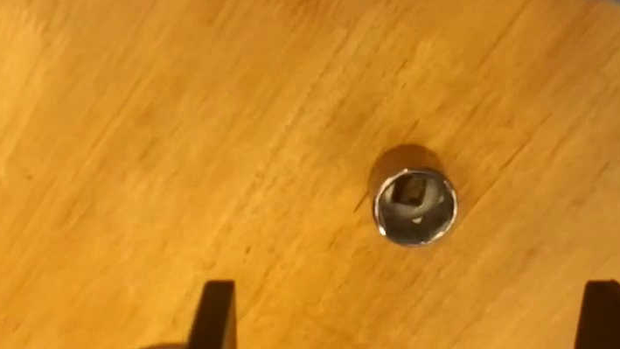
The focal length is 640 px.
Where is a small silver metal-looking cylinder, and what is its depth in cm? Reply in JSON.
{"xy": [414, 196], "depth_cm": 21.7}
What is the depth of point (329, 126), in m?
0.23
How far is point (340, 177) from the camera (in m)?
0.23
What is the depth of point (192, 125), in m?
0.23
